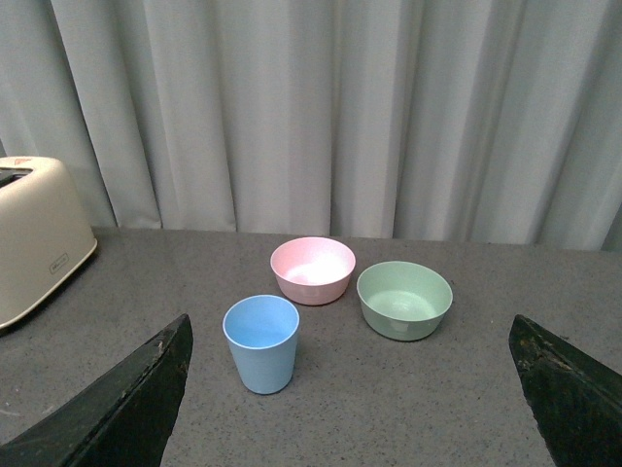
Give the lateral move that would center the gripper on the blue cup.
6.8 centimetres to the left
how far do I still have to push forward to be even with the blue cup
around 25.7 centimetres
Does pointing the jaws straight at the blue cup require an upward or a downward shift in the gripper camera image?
down
